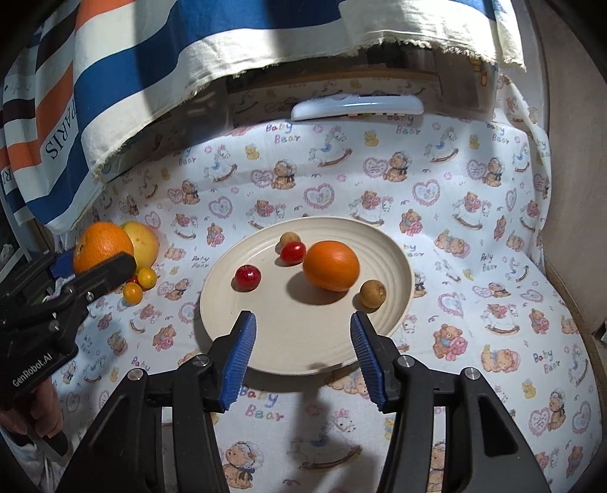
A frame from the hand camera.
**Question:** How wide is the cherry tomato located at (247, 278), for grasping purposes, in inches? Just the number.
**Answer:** 1.1

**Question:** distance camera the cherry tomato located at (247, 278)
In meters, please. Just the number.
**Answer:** 0.224

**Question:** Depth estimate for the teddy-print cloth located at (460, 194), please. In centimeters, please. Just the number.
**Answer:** 22.5

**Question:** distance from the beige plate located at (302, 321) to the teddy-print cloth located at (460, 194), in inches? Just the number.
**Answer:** 9.1

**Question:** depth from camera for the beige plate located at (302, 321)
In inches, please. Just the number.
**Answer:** 7.6

